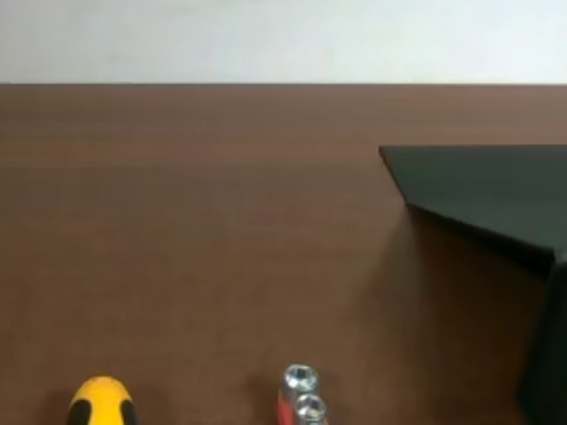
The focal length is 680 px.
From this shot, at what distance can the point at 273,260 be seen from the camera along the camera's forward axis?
41.8 centimetres

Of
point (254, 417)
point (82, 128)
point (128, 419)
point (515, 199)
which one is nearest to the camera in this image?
point (128, 419)

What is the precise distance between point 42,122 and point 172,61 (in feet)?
0.439

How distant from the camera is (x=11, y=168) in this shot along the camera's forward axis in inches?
19.08

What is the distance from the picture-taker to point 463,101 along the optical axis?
63.3 cm

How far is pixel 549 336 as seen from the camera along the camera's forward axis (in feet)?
1.018

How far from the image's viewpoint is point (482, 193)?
0.498m

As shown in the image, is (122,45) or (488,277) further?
(122,45)

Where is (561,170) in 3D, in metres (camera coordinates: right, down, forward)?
(0.215, -0.033, 0.536)

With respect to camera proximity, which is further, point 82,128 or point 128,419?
point 82,128

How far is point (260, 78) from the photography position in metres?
0.636

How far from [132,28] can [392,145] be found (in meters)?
0.251

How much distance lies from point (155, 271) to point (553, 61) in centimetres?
46.6

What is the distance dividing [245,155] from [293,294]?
0.164m

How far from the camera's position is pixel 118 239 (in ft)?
1.388

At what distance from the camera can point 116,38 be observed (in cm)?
59.5

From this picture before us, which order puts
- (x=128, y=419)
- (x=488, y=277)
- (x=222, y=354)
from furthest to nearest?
(x=488, y=277), (x=222, y=354), (x=128, y=419)

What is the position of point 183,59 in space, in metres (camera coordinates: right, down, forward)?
(-0.093, -0.141, 0.616)

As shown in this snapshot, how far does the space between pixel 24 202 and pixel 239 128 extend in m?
0.188

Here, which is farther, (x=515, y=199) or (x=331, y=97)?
(x=331, y=97)

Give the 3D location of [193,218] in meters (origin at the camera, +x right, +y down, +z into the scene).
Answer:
(-0.060, 0.004, 0.449)

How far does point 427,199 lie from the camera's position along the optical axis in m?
0.486

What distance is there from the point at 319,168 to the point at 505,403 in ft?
0.761
